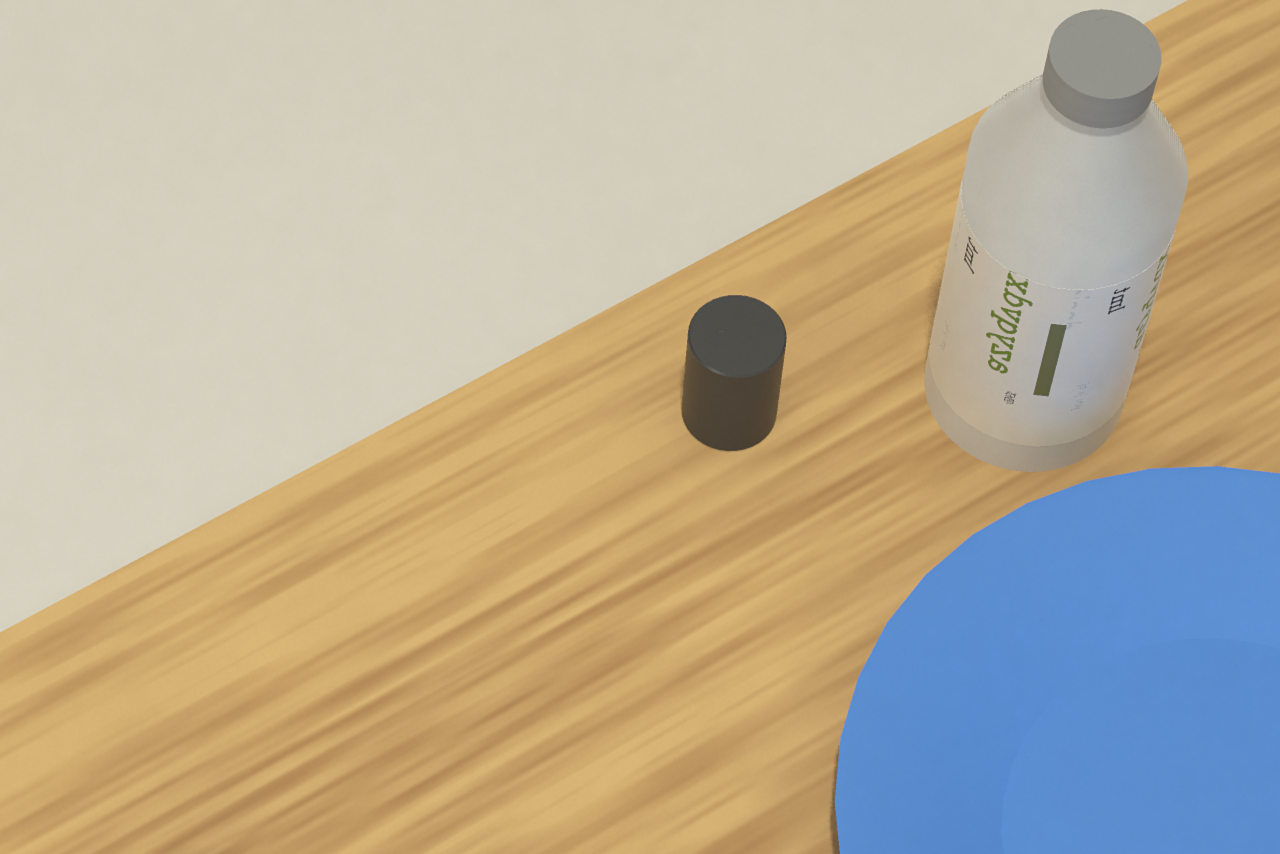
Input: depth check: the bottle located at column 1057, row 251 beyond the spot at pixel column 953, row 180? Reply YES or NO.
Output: NO
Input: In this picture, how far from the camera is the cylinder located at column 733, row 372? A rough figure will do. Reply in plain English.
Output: Depth: 40 inches.
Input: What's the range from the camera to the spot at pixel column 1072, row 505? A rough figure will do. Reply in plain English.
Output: Depth: 40 inches.
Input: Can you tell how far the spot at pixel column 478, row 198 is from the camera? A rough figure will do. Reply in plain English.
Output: It's 43 inches away.
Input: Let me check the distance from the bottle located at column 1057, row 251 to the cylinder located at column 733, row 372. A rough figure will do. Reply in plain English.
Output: Looks like 4 inches.
